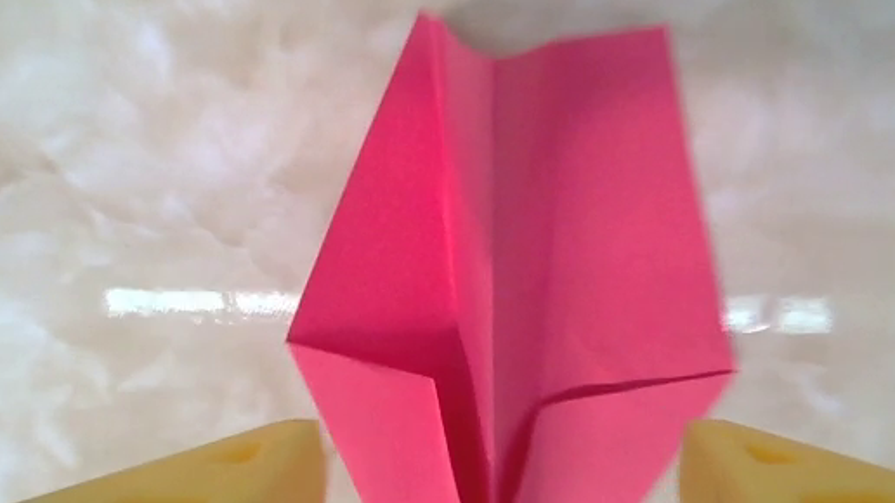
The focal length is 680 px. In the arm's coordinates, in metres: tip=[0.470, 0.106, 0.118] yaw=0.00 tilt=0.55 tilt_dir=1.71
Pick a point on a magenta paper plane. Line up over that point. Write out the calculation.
Magenta paper plane: at (533, 238)
Where the gripper would land: (532, 350)
Offset right in the image ≈ 0.000 m
Offset up in the image ≈ 0.032 m
Image right, in the arm's axes = (cos(yaw), sin(yaw)) = (cos(0.00), sin(0.00)) = (1.000, 0.000)
Image up, in the arm's axes = (-sin(yaw), cos(yaw)) = (0.000, 1.000)
Move = offset right * image right + offset up * image up = 0.000 * (1.000, 0.000) + 0.032 * (0.000, 1.000) = (0.000, 0.032) m
Goal = tip + move = (0.470, 0.106) + (0.000, 0.032) = (0.470, 0.138) m
Distance to move = sqrt(0.000^2 + 0.032^2) = 0.032 m
Lined up before moving (within 0.02 m)? 0.032 >= 0.02, so no
